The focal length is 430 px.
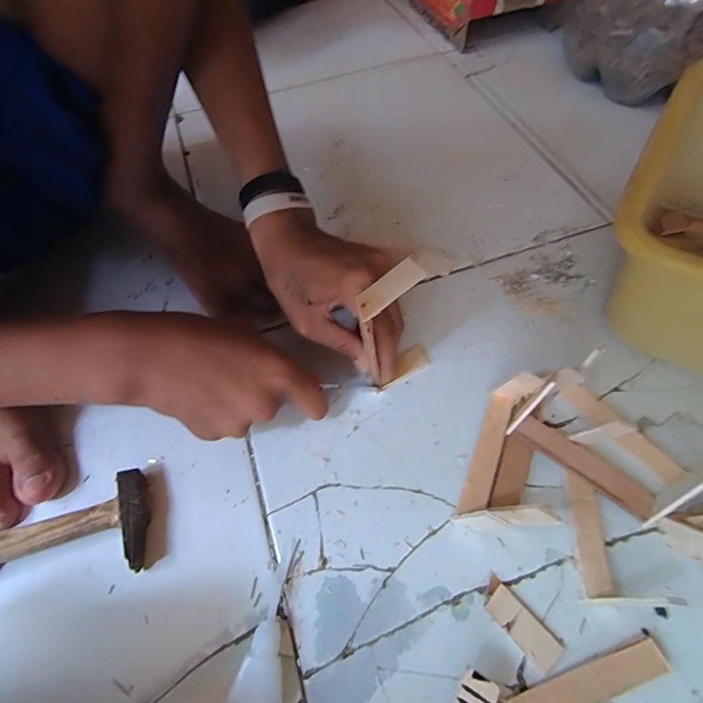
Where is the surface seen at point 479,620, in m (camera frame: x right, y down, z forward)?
(0.078, 0.164, 0.262)

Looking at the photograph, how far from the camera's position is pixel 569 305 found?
379mm

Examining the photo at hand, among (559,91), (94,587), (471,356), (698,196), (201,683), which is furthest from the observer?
(559,91)

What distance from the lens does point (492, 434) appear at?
0.319 metres

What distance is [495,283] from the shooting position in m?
0.397

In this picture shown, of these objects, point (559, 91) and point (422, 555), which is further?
point (559, 91)

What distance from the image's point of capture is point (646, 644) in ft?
0.800

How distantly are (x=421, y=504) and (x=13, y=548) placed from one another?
0.886 feet

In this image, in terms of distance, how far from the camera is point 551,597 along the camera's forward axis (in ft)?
0.872

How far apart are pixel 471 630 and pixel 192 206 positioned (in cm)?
41.0

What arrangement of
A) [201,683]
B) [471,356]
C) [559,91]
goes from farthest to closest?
[559,91], [471,356], [201,683]

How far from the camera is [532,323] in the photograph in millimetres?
369

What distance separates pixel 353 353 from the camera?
328 millimetres

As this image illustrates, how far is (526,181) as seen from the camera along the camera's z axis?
47.4 centimetres

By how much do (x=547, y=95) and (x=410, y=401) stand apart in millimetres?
485

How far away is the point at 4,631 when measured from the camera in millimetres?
273

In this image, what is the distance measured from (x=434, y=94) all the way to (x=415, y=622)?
628 mm

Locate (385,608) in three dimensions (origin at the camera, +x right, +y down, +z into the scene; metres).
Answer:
(0.021, 0.161, 0.269)

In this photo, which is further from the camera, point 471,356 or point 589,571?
point 471,356

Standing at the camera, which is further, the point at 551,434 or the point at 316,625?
the point at 551,434

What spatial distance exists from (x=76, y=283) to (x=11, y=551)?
25.8cm

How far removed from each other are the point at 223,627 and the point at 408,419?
0.604 feet

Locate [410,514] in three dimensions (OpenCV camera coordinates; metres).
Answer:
(0.041, 0.114, 0.298)
